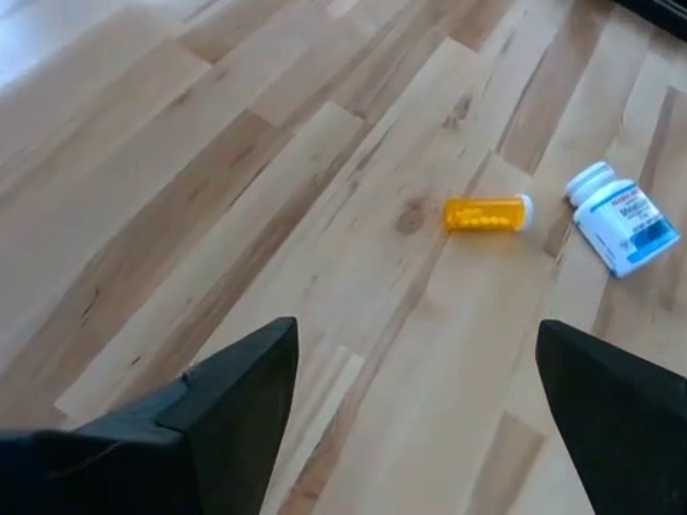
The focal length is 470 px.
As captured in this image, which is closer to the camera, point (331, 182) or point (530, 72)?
point (331, 182)

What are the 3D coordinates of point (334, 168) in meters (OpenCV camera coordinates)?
(-0.006, -0.067, 0.352)

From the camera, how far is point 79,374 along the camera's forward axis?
0.269 meters

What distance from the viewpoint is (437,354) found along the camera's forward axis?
0.989ft

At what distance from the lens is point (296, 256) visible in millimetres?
317

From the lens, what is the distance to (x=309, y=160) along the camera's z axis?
13.83 inches

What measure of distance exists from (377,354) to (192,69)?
262mm

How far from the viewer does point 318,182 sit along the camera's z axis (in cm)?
34.5

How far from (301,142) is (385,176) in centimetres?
6.9

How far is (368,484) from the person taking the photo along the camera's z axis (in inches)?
10.38

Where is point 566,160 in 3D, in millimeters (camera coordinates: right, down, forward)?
(196, -85, 391)

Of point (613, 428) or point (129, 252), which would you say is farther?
point (129, 252)

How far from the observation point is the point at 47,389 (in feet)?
0.866

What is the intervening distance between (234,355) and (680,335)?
37.5 cm

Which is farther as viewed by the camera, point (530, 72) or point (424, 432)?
point (530, 72)

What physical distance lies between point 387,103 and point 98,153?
0.219 m

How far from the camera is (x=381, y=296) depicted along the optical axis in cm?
31.3

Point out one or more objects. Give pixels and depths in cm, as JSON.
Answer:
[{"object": "orange bottle", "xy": [487, 215], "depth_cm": 33.5}]
